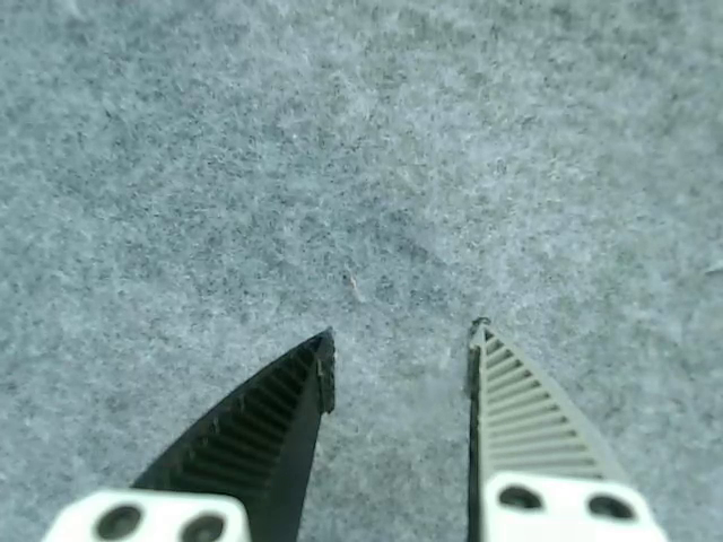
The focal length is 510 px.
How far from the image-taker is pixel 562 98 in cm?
12.8

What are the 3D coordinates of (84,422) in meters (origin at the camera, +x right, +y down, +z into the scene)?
(-0.081, 0.044, 0.150)

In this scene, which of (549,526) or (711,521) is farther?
(711,521)

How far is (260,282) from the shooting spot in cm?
14.0

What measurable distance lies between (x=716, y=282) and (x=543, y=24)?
0.079m

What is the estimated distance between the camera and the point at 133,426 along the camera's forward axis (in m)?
0.149

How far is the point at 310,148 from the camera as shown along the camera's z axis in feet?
0.439

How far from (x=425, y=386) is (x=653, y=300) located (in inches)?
2.48

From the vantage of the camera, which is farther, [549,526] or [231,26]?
[231,26]

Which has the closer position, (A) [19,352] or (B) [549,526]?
(B) [549,526]

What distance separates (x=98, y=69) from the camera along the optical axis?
0.445 feet

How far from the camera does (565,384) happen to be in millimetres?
137

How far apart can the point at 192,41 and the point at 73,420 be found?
0.112 meters

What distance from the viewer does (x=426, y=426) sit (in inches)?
5.56

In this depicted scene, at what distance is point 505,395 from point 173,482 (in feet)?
0.205

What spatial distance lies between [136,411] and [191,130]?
0.081m

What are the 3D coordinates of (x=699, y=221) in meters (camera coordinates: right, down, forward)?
(0.085, -0.013, 0.129)

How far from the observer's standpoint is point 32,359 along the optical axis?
0.488 feet

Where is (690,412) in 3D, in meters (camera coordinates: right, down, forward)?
(0.087, 0.037, 0.135)

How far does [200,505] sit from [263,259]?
78 millimetres

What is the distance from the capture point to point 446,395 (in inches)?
5.49
